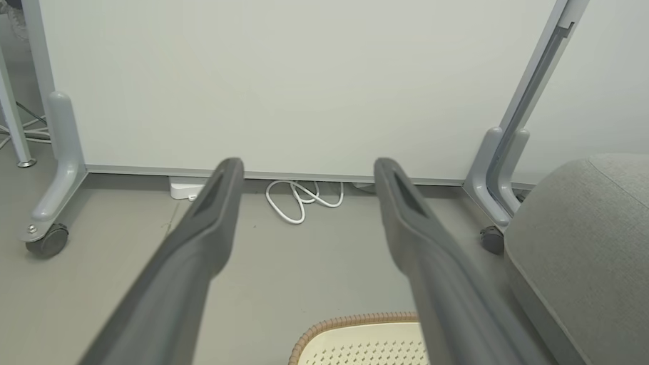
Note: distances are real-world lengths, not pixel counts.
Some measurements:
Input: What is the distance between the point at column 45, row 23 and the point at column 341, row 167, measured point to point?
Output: 65.1 centimeters.
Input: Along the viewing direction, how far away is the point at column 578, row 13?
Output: 69.3 centimeters.
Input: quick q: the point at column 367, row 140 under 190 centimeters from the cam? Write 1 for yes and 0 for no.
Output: 1
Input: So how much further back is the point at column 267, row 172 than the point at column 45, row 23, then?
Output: 26.9 centimeters.
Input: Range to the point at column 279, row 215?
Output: 83.7 centimeters.
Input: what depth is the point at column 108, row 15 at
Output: 57.0 centimeters.
